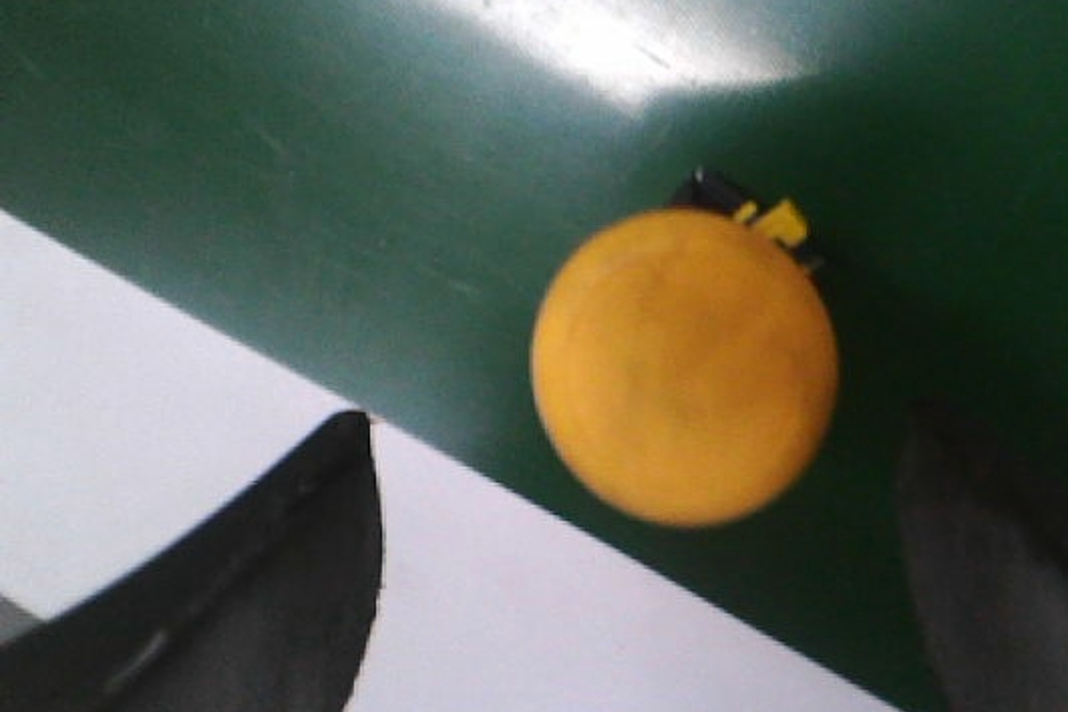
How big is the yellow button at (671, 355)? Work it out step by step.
Physical size ≈ 4.1 cm
Edge pixels: (572, 256), (794, 478)
Size in pixels = √((794 - 572)² + (478 - 256)²) = 314 px
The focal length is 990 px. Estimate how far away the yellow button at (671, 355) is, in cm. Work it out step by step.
Distance = focal length × physical size / size in pixels = 990 × 4.1 / 314 = 12.9 cm
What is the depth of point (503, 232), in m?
0.197
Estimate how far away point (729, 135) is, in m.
0.189
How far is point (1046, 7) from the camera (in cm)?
18.1
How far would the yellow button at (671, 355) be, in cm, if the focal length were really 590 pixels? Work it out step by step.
Distance = focal length × physical size / size in pixels = 590 × 4.1 / 314 = 7.7 cm
